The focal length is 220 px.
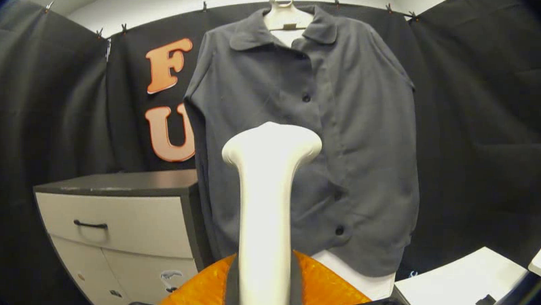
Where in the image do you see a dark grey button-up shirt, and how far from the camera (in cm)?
[339,133], 42.5 cm

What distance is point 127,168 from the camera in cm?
122.5

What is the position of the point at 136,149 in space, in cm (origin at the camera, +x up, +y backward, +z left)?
(3.0, -123.0, 85.0)

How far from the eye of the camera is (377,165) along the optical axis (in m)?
0.410

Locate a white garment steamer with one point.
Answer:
(267, 229)

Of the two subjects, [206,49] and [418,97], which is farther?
[418,97]

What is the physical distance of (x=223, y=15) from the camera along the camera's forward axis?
46.42 inches

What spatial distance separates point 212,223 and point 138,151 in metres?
1.087

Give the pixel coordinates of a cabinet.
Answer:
(122, 236)

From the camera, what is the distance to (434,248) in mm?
1024

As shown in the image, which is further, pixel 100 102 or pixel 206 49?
pixel 100 102

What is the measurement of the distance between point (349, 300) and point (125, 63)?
1720 mm

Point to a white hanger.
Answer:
[288, 19]

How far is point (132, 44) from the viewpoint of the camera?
118.0 centimetres

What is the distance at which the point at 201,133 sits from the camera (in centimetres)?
43.5

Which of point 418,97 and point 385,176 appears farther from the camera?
point 418,97

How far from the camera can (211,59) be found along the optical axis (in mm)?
460

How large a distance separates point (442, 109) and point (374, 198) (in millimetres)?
1185

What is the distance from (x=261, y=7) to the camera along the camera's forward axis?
116.9 centimetres

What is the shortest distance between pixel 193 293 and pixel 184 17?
1698 mm

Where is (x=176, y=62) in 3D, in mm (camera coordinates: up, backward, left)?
(638, -1176, 571)
